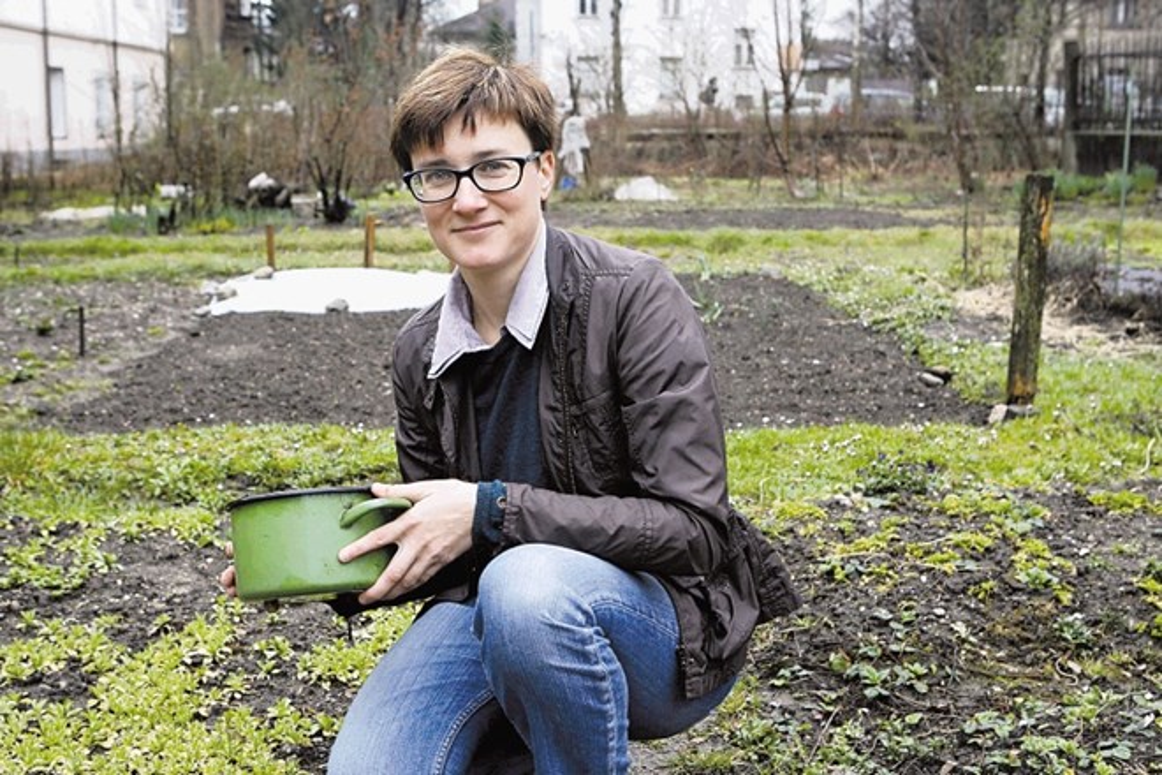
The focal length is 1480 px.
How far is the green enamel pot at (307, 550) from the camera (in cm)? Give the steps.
Endpoints: (229, 519), (411, 505)
True span ≈ 29.5 cm
Span in pixels = sqrt((411 - 229)^2 + (519 - 505)^2) = 183 px
Distance from the camera = focal length * true span / span in pixels = 1480 * 29.5 / 183 = 238.6 cm
